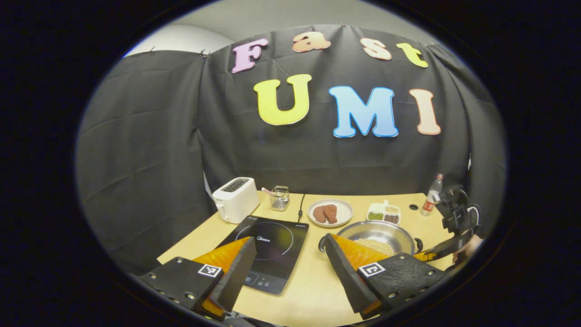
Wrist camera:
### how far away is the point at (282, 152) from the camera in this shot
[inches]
Roughly 33.8 in from the viewpoint.

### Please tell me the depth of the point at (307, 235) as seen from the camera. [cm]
The camera is 51.5 cm from the point at (307, 235).

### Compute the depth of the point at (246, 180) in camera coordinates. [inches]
Depth: 29.7 in.

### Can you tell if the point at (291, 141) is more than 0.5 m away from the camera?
Yes

